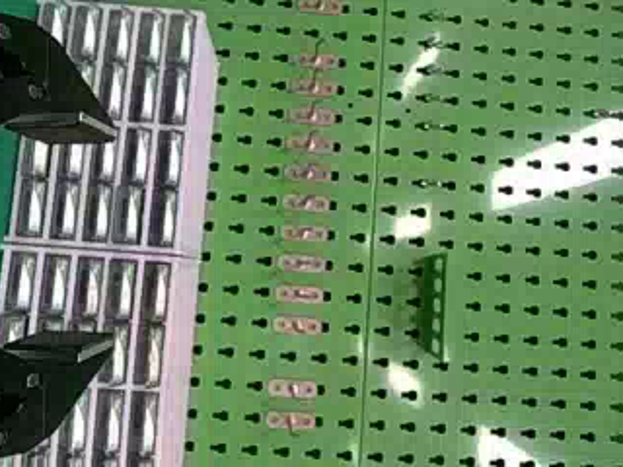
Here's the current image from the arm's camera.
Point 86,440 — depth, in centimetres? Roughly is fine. 49 centimetres
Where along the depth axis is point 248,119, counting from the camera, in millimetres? 702 millimetres
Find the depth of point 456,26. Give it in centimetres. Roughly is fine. 75 centimetres
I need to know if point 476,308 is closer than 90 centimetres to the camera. yes
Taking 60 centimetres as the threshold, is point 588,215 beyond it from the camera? yes
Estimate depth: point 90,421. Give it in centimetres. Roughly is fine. 49 centimetres
